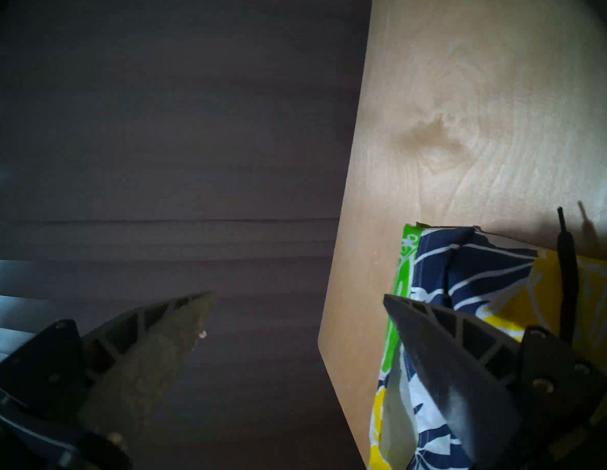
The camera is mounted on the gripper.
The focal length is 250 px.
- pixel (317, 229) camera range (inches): 39
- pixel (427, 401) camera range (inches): 6
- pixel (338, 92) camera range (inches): 31
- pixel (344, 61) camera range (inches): 29
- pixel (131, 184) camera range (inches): 30
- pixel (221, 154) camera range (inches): 31
